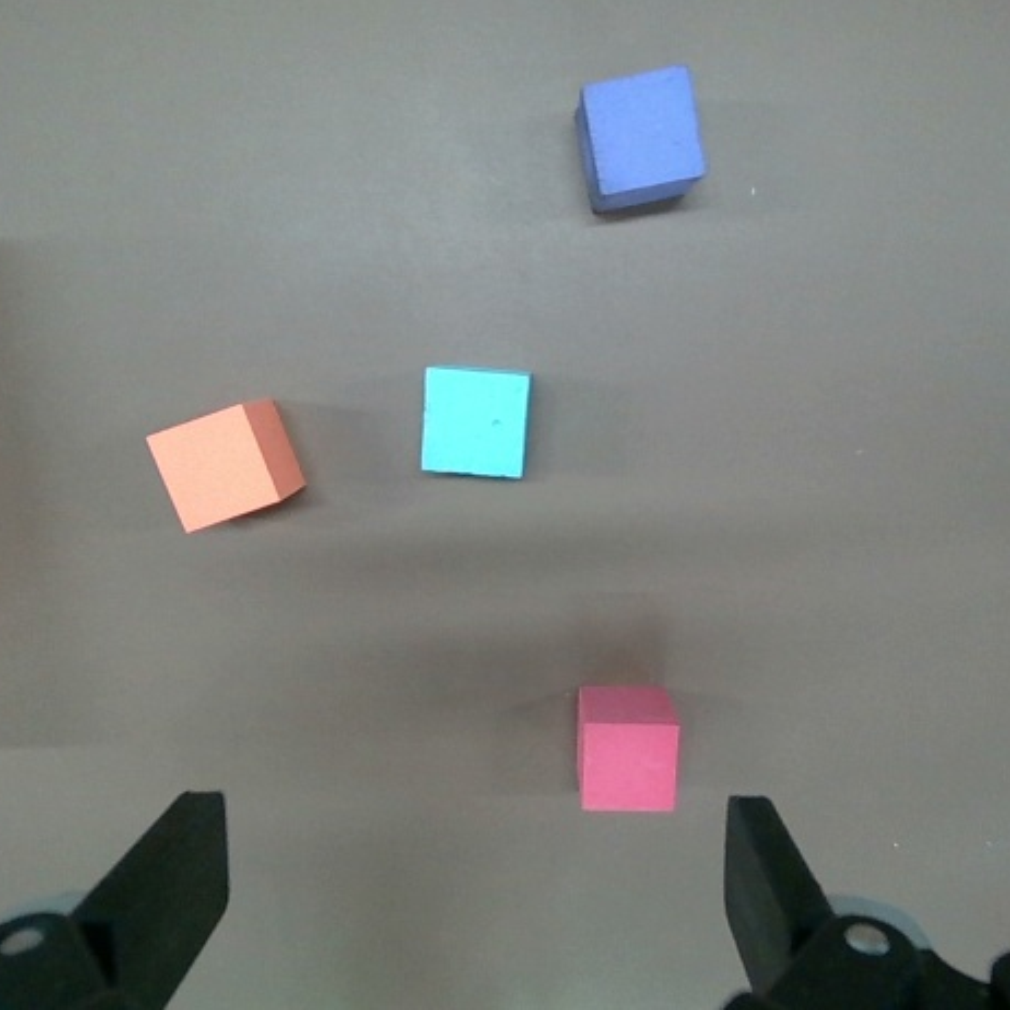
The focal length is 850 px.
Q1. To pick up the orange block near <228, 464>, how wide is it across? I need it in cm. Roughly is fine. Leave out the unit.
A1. 8

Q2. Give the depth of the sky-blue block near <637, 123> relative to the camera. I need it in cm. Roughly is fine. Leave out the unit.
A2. 46

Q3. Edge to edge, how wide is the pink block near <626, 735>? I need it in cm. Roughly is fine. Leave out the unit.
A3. 6

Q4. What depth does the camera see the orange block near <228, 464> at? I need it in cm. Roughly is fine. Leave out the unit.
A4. 48

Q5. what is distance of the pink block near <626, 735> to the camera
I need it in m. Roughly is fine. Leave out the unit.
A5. 0.52

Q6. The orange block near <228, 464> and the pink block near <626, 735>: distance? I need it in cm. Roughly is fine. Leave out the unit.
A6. 29

